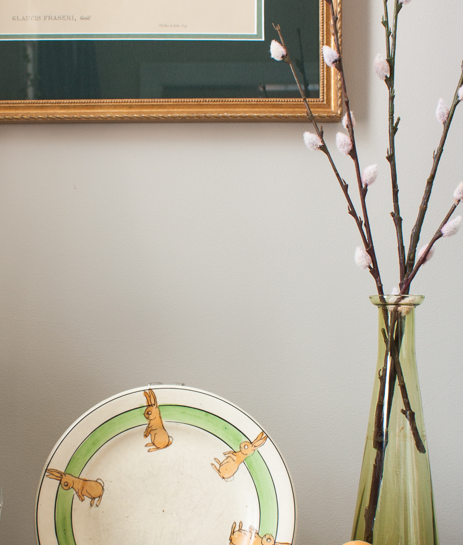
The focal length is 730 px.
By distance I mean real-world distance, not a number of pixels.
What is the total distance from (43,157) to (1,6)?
0.70 ft

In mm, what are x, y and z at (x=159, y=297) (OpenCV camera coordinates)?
(-98, 34, 981)

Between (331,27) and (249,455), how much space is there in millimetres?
563

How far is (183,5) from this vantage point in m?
0.98

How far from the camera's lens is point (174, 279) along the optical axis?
3.23 feet

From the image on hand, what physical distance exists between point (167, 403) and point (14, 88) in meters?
0.47

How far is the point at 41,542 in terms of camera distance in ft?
2.62

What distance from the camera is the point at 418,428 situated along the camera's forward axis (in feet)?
2.62

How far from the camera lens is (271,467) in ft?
2.74

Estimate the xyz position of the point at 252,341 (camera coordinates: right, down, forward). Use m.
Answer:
(0.03, 0.09, 0.98)

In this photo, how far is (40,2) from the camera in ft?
3.18

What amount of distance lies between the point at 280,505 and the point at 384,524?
0.37 feet

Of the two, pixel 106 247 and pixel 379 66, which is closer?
pixel 379 66

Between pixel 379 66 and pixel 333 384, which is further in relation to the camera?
pixel 333 384

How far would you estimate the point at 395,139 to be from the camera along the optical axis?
3.28 ft

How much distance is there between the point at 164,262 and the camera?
38.8 inches

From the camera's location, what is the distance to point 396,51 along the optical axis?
1.00 meters

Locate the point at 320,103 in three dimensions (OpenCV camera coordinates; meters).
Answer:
(0.12, -0.22, 0.97)

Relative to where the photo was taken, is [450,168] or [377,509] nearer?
[377,509]

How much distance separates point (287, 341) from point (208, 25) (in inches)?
17.3

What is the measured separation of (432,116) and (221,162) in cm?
29
